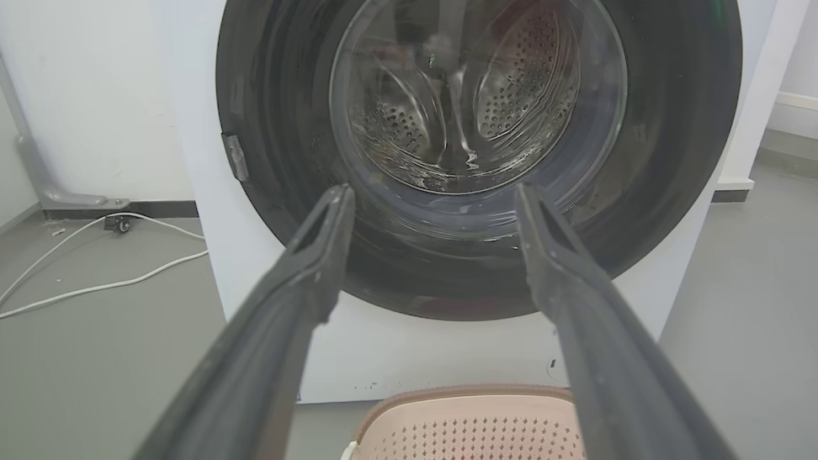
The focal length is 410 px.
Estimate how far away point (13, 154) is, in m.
0.953
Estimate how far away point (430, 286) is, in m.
0.474
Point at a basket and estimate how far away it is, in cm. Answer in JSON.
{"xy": [445, 427], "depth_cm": 52.3}
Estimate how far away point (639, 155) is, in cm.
43.0
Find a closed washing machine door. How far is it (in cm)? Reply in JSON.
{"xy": [665, 74], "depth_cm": 39.1}
